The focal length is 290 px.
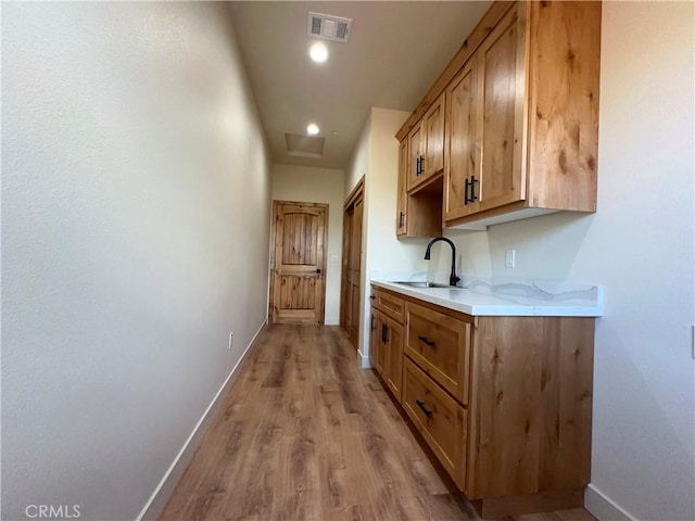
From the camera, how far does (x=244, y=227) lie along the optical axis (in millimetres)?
2803

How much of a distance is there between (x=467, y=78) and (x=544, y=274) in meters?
1.26

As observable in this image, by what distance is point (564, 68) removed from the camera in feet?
4.39

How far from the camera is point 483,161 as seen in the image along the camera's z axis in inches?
64.0

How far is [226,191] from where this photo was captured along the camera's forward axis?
2.10 m

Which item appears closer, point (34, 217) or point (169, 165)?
point (34, 217)

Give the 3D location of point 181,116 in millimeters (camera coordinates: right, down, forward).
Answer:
(-746, -649, 1313)

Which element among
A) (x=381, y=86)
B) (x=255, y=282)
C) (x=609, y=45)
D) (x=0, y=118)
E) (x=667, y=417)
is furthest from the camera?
(x=255, y=282)

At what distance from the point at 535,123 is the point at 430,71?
154cm

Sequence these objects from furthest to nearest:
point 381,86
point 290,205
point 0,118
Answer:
1. point 290,205
2. point 381,86
3. point 0,118

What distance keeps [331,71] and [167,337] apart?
7.96 feet

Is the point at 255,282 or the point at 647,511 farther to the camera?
the point at 255,282

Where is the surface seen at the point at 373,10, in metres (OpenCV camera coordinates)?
(0.17, -1.62, 1.89)

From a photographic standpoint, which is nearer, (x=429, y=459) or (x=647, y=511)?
(x=647, y=511)

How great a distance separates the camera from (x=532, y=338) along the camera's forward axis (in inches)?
49.7

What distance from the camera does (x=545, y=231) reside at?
158 cm

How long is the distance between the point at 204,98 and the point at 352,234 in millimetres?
2869

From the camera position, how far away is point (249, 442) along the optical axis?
169cm

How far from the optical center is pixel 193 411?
1597 millimetres

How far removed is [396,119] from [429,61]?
781mm

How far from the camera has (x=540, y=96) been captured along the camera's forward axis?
132cm

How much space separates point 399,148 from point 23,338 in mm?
3067

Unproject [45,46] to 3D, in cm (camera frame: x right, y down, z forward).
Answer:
(-67, -47, 64)
